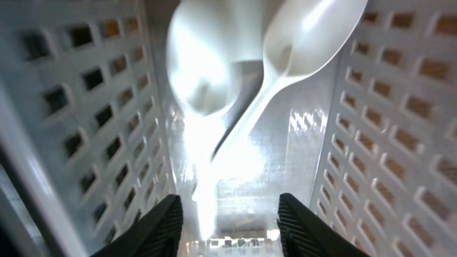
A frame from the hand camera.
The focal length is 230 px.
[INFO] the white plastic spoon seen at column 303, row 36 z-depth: 12.8 cm
